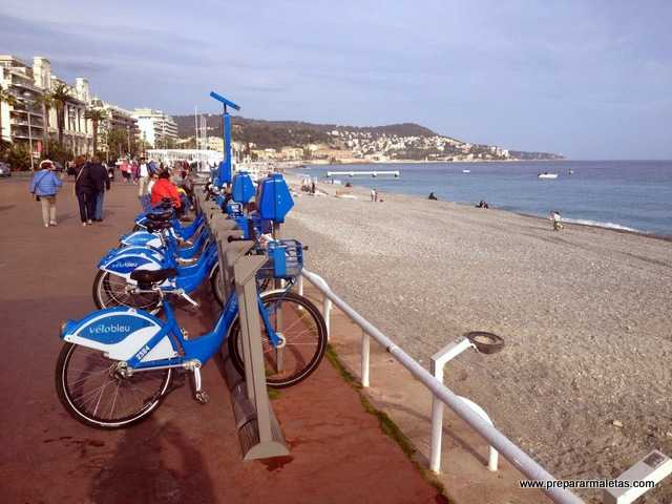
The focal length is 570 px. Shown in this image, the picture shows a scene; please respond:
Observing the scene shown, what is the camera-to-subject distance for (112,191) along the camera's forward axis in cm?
2727

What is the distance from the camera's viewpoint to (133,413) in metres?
3.71

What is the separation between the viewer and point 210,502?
9.42 ft

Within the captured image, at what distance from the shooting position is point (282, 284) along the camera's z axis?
4.57 meters

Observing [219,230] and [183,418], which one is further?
[219,230]

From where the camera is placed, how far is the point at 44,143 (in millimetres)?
79750

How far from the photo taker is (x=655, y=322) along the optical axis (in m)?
9.21

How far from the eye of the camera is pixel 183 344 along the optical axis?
12.3ft

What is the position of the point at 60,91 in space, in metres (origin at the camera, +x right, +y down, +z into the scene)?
(-36.91, -21.44, 76.38)

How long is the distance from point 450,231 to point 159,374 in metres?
19.2

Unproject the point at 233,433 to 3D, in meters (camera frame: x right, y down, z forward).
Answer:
(-0.64, 1.14, 3.58)

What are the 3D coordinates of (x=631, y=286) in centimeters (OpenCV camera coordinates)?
(637, 74, 1229)

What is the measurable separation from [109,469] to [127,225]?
1143cm

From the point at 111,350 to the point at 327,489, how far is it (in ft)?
5.30

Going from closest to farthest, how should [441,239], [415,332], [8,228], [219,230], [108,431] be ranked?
1. [108,431]
2. [219,230]
3. [415,332]
4. [8,228]
5. [441,239]

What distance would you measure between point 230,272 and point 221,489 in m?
1.44

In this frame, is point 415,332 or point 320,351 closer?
point 320,351

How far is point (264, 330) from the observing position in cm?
416

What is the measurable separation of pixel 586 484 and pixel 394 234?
54.0 feet

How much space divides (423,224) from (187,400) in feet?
70.8

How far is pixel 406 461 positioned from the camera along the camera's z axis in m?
3.23

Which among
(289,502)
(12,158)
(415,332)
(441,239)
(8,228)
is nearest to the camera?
(289,502)

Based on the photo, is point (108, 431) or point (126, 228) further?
point (126, 228)
